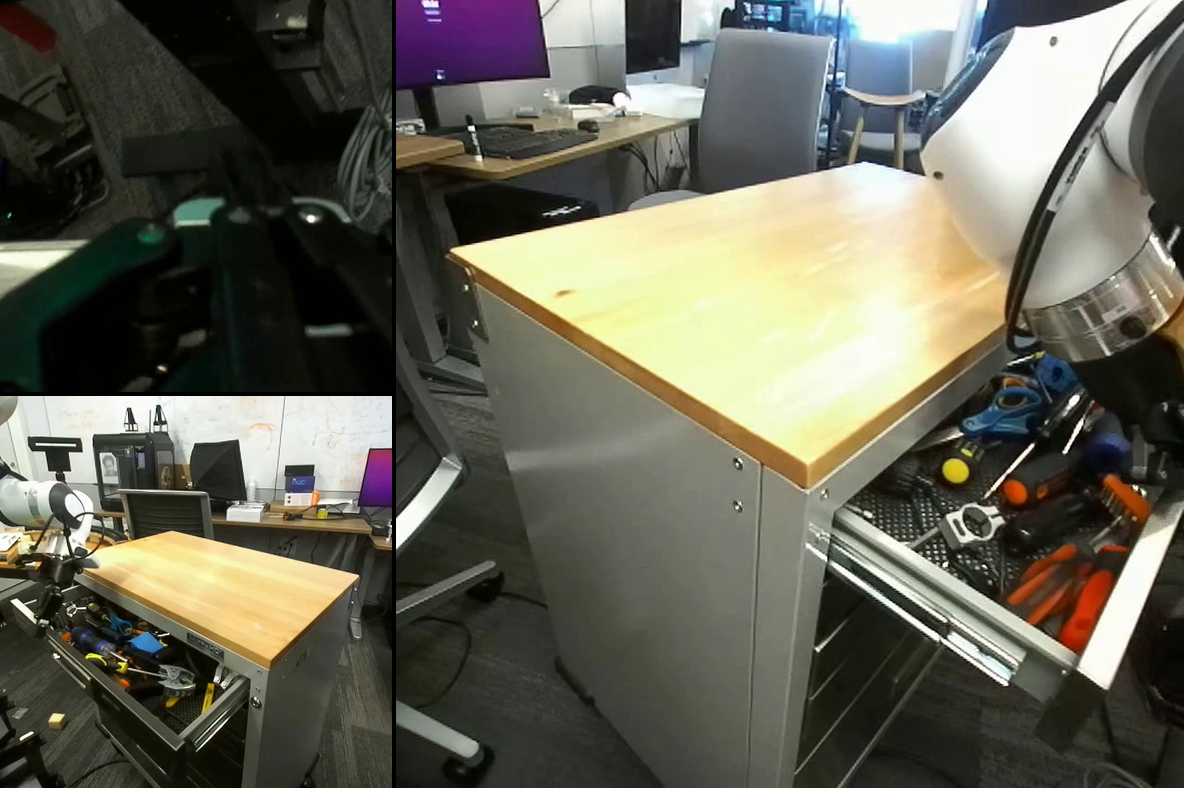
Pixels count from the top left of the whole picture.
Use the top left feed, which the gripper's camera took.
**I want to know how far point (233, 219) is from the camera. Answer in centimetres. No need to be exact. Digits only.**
12

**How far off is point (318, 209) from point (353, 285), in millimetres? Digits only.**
32

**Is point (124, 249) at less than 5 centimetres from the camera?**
no

